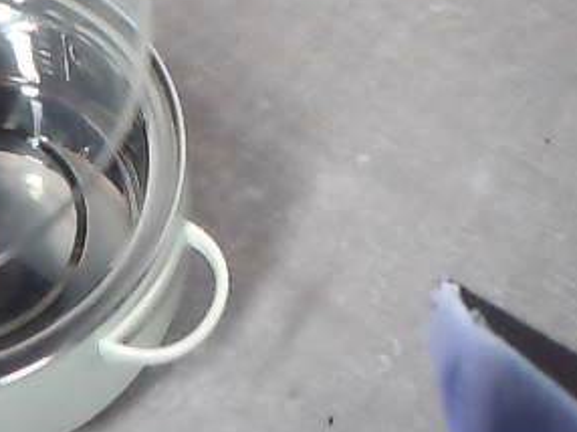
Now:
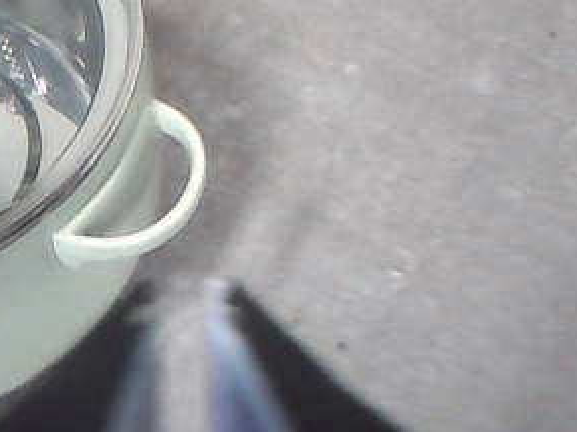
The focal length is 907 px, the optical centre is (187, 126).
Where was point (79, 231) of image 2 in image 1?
[119, 339]
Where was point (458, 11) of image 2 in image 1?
[465, 110]
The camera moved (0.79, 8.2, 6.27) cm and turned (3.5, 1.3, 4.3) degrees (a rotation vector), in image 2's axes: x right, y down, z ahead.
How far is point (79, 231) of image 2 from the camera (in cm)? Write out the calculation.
In image 1: (119, 339)
Lens distortion: small
Without the rotation = (119, 339) rotated by (-3.5, -1.3, -4.3) degrees = (116, 404)
Shift in y = 404 − 231 = 173 px
Pixels from centre = 404 − 126 = 278 px
Depth = (focal length × move down − pixels from centre × move ahead) / shift = (907 × 8.2 − 278 × 6.27) / 173 = (7437.4 − 1743.06) / 173 = 5694.34 / 173 = 32.9 cm
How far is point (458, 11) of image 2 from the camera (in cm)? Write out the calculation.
In image 1: (465, 110)
Lens distortion: small
Without the rotation = (465, 110) rotated by (-3.5, -1.3, -4.3) degrees = (443, 145)
Shift in y = 145 − 11 = 134 px
Pixels from centre = 145 − 126 = 19 px
Depth = (focal length × move down − pixels from centre × move ahead) / shift = (907 × 8.2 − 19 × 6.27) / 134 = (7437.4 − 119.13) / 134 = 7318.27 / 134 = 54.6 cm
